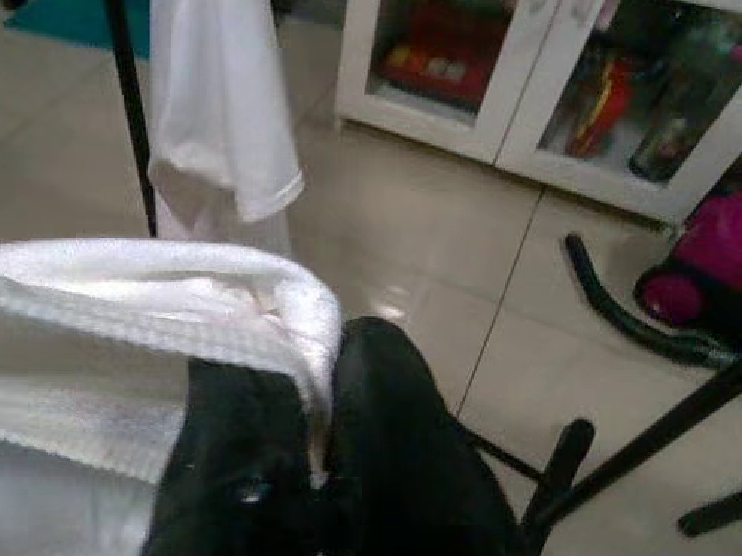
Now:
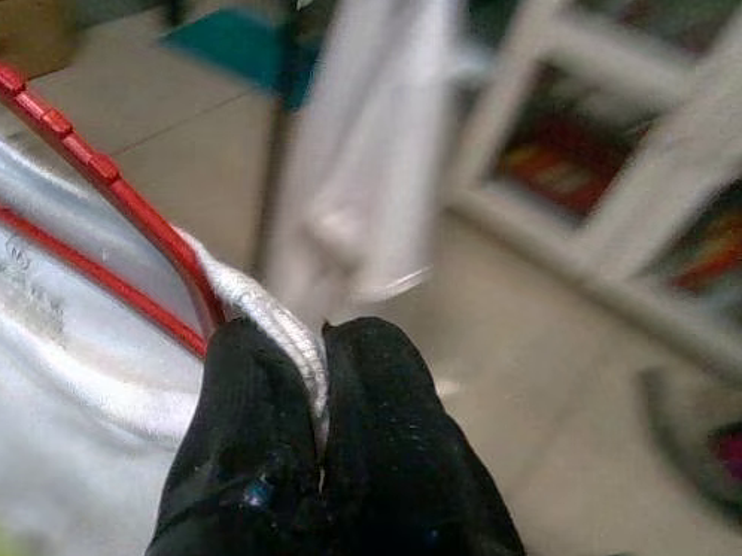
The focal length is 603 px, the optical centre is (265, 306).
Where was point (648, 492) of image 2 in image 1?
[595, 352]
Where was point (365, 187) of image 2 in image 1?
[208, 104]
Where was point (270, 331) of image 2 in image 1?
moved
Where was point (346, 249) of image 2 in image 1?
[211, 179]
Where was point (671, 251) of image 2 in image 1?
[565, 112]
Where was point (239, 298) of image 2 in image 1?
moved
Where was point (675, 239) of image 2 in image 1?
[568, 98]
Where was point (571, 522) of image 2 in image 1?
[529, 401]
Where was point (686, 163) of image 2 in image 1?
[559, 17]
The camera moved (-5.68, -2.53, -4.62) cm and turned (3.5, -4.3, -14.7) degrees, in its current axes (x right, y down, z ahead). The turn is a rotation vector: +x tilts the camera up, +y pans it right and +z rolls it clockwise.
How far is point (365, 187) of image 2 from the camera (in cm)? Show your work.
In image 1: (208, 104)
Lens distortion: small
Without the rotation = (208, 104) rotated by (-3.5, 4.3, 14.7) degrees = (301, 142)
Shift in x = 301 − 365 = -64 px
Pixels from centre = 301 − 265 = 36 px
Depth = (focal length × move right − pixels from centre × move ahead) / shift = (603 × (-5.68) − 36 × (-4.62)) / (-64) = (-3425.04 − (-166.32)) / (-64) = -3258.72 / (-64) = 50.9 cm
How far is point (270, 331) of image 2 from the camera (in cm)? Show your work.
In image 1: it moved, so can't triangulate
Estimated depth ≈ 8.0 cm
